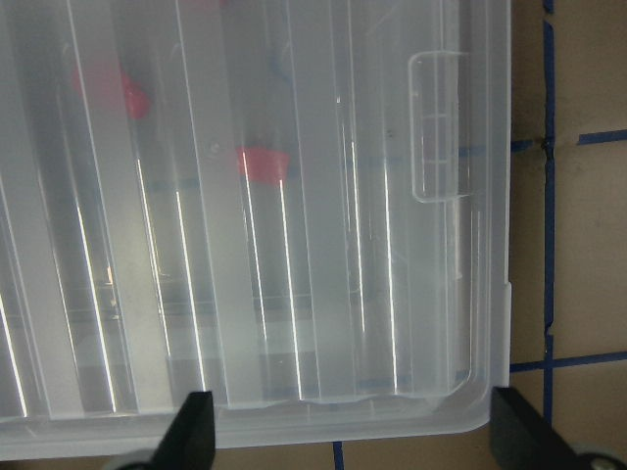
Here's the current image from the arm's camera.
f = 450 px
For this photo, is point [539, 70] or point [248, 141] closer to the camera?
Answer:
point [248, 141]
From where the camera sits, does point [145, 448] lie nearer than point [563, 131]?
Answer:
yes
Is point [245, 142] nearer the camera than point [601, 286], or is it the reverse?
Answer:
point [245, 142]
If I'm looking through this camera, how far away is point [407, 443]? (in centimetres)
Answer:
50.5 cm
